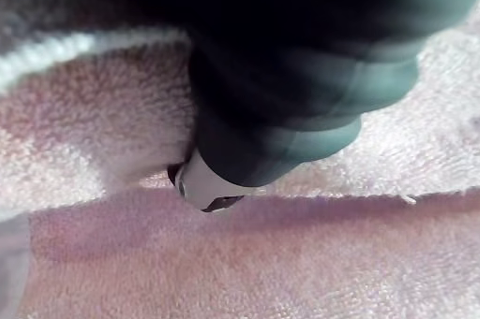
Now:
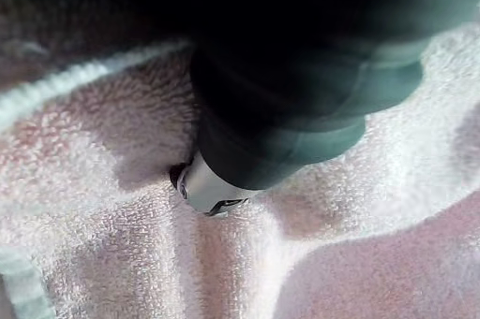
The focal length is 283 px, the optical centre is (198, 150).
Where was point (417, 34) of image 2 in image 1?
on the gripper
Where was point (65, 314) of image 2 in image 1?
out of view
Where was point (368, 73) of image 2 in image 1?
on the gripper
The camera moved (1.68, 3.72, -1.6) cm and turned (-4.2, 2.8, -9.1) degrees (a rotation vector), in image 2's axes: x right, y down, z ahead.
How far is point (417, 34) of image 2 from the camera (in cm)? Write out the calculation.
In image 1: it moves with the camera, so can't triangulate
Estimated depth ≈ 5.8 cm
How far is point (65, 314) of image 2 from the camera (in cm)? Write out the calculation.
In image 1: out of view, so can't triangulate
Estimated depth ≈ 11.9 cm
